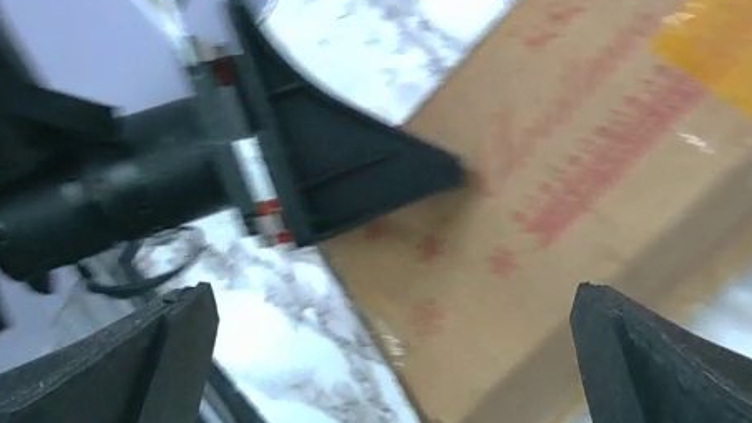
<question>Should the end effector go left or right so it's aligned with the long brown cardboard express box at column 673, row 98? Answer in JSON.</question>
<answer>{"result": "right"}</answer>
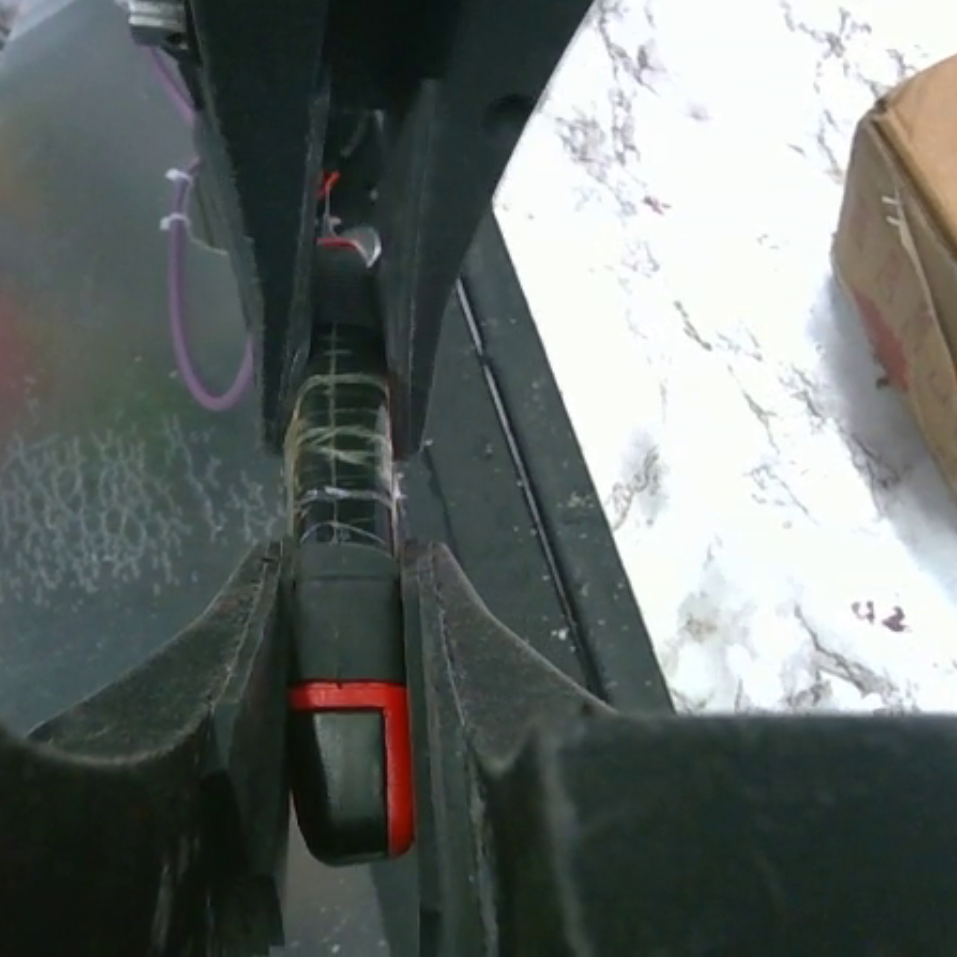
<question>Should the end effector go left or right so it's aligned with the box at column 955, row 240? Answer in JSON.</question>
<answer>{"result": "right"}</answer>
